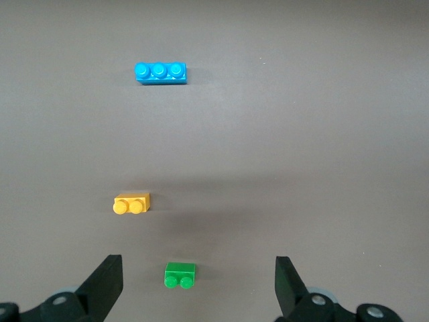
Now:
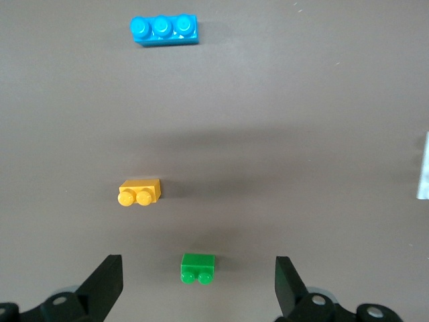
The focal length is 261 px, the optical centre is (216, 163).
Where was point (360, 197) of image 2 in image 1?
[319, 210]
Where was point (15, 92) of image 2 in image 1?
[32, 116]
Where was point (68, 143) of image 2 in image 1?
[73, 160]
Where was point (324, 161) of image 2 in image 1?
[287, 179]
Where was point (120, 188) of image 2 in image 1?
[116, 198]
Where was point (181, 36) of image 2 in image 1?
[173, 78]
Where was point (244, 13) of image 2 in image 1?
[222, 63]
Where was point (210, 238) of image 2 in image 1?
[192, 247]
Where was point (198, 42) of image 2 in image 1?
[186, 83]
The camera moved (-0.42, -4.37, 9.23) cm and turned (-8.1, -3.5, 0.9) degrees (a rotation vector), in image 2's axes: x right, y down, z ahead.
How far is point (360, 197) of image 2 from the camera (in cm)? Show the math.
In image 1: (319, 210)
Lens distortion: small
Without the rotation = (319, 210) rotated by (8.1, 3.5, -0.9) degrees = (337, 172)
Parallax in y = 172 - 197 = -25 px
Pixels from centre = 172 - 163 = 9 px
Depth = (focal length * move down - pixels from centre * move ahead) / parallax = (261 * (-4.37) - 9 * 9.23) / (-25) = (-1140.57 - 83.07) / (-25) = -1223.64 / (-25) = 48.9 cm
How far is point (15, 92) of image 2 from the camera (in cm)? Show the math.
In image 1: (32, 116)
Lens distortion: small
Without the rotation = (32, 116) rotated by (8.1, 3.5, -0.9) degrees = (48, 82)
Parallax in x = 48 - 15 = 33 px
Pixels from centre = 48 - 216 = -168 px
Depth = (focal length * move right - pixels from centre * move ahead) / parallax = (261 * (-0.42) - (-168) * 9.23) / 33 = (-109.62 - (-1550.64)) / 33 = 1441.02 / 33 = 43.7 cm
